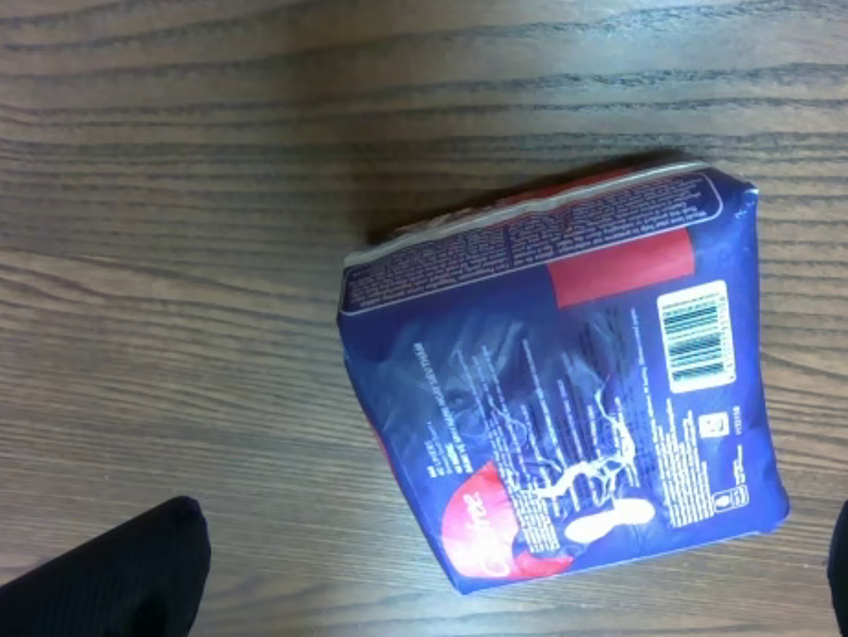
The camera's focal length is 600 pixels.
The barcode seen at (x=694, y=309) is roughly 2 centimetres across.
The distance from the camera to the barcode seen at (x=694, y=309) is 16 centimetres.
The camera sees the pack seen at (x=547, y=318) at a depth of 16 centimetres.
